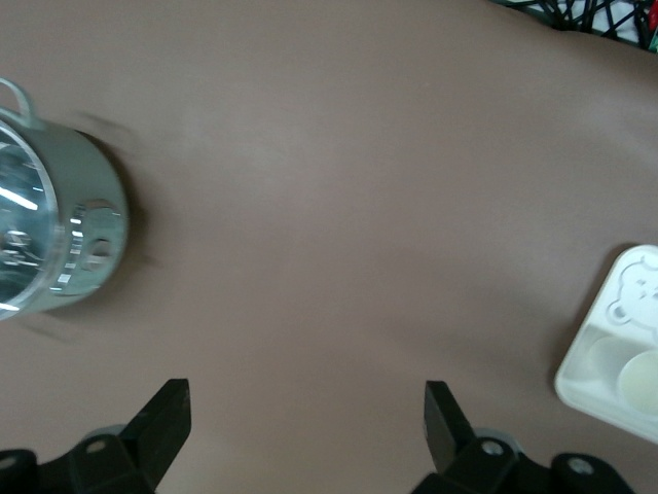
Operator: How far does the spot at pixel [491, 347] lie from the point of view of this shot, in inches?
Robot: About 20.4 in from the camera.
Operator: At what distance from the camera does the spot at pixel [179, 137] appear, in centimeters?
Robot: It's 53.1 cm away.
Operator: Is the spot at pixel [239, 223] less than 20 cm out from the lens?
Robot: nope
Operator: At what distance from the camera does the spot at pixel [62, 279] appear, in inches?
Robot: That's 17.4 in.
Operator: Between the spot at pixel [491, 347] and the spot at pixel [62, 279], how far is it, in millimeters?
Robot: Around 525 mm.
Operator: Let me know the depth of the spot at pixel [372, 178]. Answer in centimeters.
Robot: It's about 51.2 cm away.
